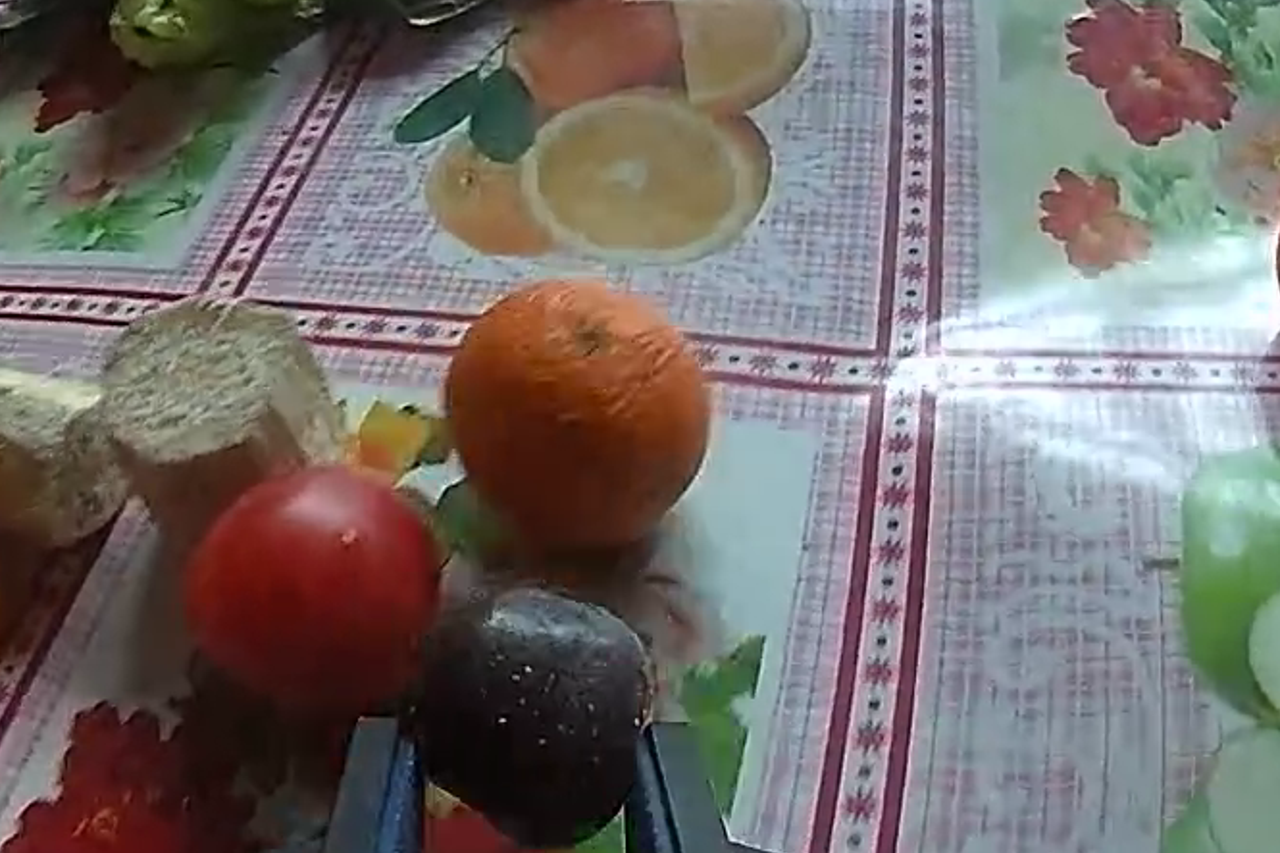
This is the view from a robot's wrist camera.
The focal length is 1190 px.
Prompt: If I tell you to grab whichever is farther right in the image, which do you take, the red tomato seen at (316, 580) or the dark round fruit seen at (532, 684)?
Response: The dark round fruit.

Prompt: Which side of the red tomato seen at (316, 580), right or left as the camera sees it, would you poke so that it slides farther from the orange seen at (574, 397)?
Response: Right.

